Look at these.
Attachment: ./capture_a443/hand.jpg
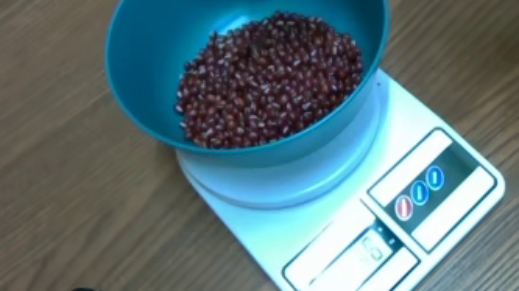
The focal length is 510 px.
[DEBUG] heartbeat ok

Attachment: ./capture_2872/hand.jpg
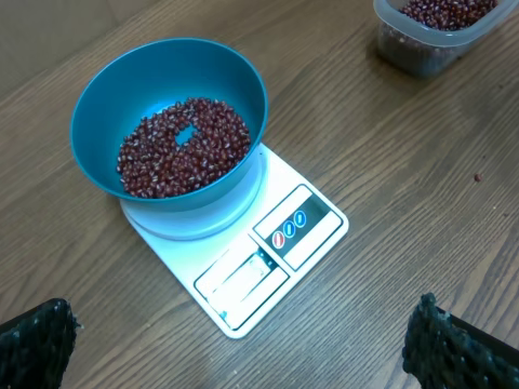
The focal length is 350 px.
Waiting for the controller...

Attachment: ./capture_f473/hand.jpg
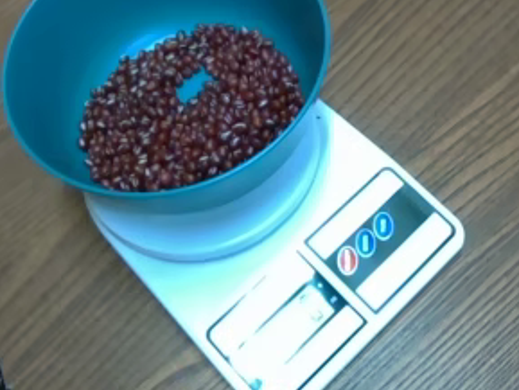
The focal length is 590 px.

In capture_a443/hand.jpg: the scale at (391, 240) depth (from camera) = 30.6 cm.
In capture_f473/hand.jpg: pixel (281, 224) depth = 32.4 cm.
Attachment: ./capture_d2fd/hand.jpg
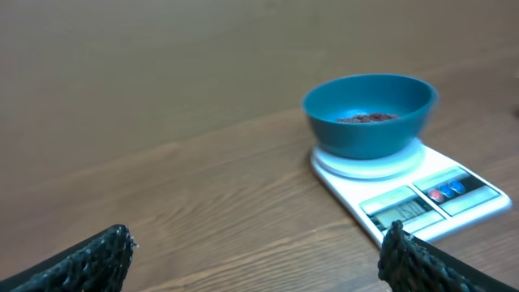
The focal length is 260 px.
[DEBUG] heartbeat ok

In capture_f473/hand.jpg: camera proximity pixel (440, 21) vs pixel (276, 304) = Pixel (276, 304).
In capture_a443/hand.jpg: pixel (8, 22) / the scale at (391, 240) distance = 40.4 cm.
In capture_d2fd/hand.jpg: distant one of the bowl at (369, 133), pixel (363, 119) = Pixel (363, 119).
